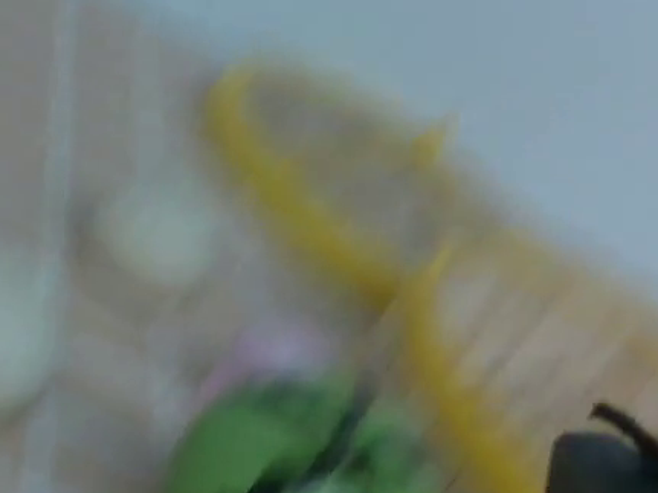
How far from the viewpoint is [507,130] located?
2.774 ft

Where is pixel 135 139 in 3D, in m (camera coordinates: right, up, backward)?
(-0.089, 0.049, -0.631)

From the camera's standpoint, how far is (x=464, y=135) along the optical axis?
2.764 ft

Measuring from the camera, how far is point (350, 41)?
31.57 inches

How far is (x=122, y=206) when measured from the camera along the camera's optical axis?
0.508 m

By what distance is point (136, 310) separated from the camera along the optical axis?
1.676ft

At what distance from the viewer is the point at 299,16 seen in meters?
0.789

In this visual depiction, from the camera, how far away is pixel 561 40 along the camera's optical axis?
0.816 meters

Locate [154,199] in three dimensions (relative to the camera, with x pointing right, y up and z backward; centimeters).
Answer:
(-6.4, 1.7, -50.9)

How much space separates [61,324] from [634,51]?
463 mm

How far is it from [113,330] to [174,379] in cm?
2.8

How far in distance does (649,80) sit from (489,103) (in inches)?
3.60

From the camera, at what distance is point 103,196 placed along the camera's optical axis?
1.857ft

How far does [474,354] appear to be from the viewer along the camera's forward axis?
602 mm

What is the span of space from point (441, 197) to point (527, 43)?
131 millimetres

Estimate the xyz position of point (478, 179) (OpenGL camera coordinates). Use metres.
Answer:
(0.088, 0.041, -0.850)
